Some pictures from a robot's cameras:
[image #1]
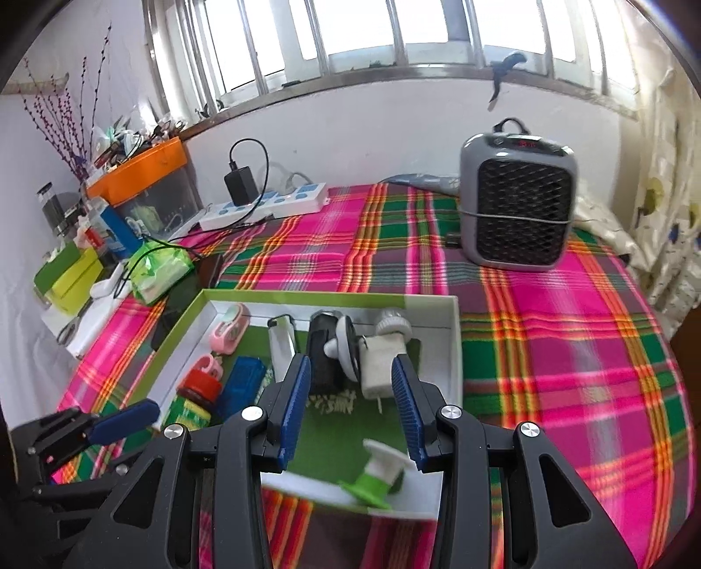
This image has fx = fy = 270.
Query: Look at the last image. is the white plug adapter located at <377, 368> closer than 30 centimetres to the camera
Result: yep
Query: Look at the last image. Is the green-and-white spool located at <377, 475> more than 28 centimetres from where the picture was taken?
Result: nope
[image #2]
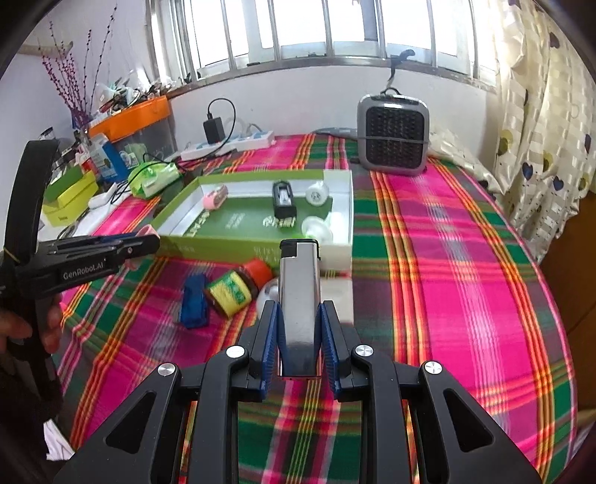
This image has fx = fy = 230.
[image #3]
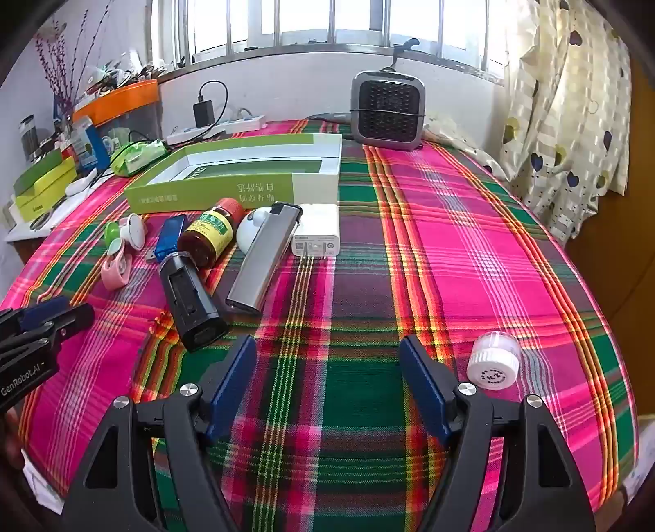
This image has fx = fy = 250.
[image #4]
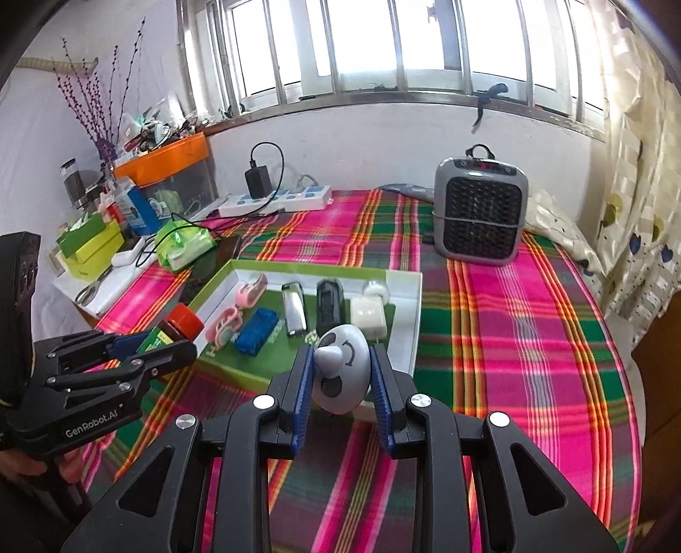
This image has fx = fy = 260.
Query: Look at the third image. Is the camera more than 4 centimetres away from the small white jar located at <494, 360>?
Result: yep
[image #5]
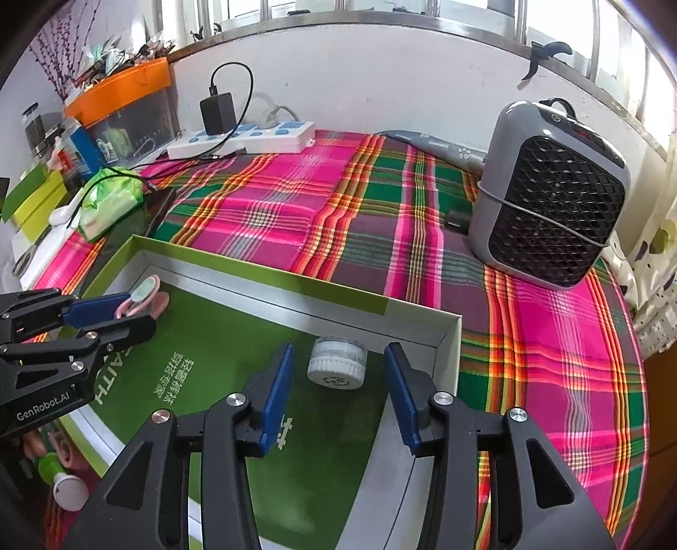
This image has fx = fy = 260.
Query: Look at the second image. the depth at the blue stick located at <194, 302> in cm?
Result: Maybe 18.2 centimetres.
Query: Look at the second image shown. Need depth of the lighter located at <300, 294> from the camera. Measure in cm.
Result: Roughly 11.6 centimetres.
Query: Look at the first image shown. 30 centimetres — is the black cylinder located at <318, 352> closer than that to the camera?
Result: yep
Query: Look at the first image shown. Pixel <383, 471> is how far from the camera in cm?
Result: Around 11.5 centimetres.
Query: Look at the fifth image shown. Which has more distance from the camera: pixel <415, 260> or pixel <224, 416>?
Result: I think pixel <415, 260>.
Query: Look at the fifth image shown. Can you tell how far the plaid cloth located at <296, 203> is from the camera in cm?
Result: Estimated at 23.0 centimetres.
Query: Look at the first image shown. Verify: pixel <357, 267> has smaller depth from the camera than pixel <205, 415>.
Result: nope
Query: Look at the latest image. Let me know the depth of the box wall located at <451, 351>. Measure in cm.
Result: Its depth is about 11.1 centimetres.
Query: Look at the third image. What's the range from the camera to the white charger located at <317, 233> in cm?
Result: The depth is 16.1 centimetres.
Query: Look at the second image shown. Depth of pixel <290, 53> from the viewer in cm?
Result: About 46.0 centimetres from the camera.
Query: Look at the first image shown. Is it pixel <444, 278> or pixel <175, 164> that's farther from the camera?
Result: Pixel <175, 164>, by depth.
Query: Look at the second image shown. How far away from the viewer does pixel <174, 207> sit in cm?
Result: I'd say 28.7 centimetres.
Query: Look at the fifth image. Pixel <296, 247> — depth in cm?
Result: Close to 19.5 centimetres.
